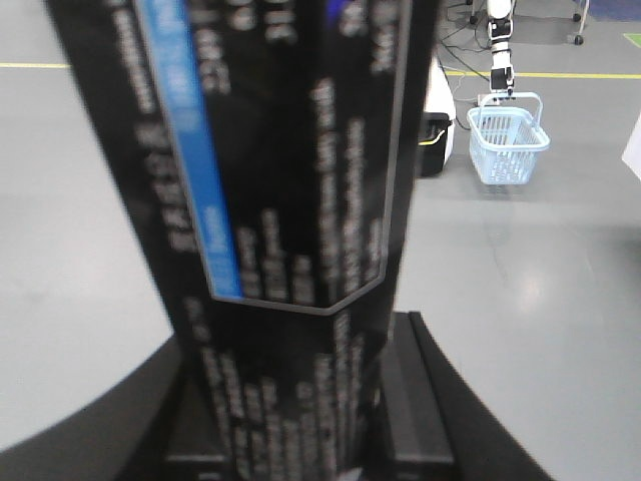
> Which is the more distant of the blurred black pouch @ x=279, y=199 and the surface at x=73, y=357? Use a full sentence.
Between the surface at x=73, y=357 and the blurred black pouch @ x=279, y=199, the one that lies farther from the camera is the surface at x=73, y=357.
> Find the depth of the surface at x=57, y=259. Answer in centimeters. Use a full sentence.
Seen from the camera, the surface at x=57, y=259 lies at a depth of 163.6 centimeters.
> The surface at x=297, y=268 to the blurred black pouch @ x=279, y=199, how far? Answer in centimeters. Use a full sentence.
The distance from the surface at x=297, y=268 to the blurred black pouch @ x=279, y=199 is 1.0 centimeters.
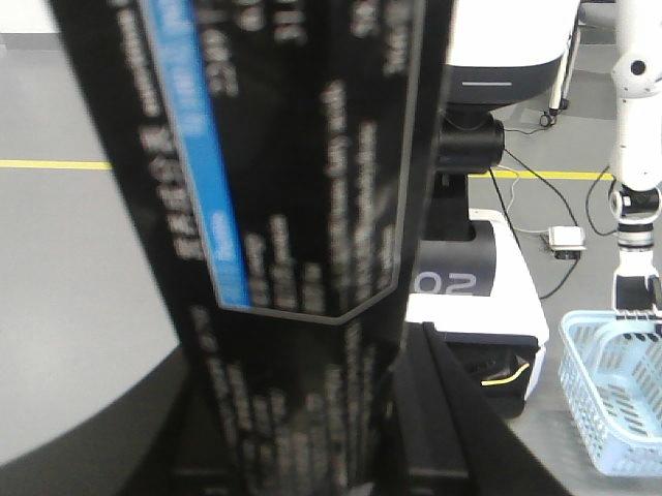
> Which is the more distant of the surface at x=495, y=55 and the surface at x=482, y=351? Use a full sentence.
Between the surface at x=482, y=351 and the surface at x=495, y=55, the one that lies farther from the camera is the surface at x=482, y=351.
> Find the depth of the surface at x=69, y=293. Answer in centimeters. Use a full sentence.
Seen from the camera, the surface at x=69, y=293 lies at a depth of 156.3 centimeters.
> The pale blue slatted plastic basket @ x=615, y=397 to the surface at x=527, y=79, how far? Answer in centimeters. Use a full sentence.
The distance from the pale blue slatted plastic basket @ x=615, y=397 to the surface at x=527, y=79 is 81.2 centimeters.
